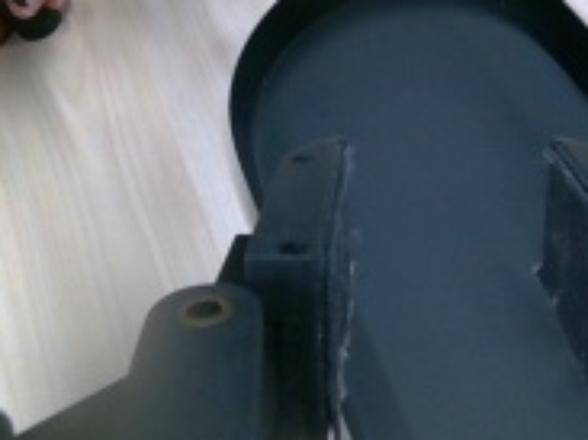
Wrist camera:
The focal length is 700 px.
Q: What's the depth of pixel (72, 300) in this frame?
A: roughly 30.3cm
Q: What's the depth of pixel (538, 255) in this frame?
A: roughly 26.6cm
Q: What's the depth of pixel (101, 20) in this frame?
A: roughly 36.5cm
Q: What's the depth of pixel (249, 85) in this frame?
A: roughly 31.3cm
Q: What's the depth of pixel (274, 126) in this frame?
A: roughly 31.5cm
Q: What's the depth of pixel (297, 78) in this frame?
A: roughly 32.4cm
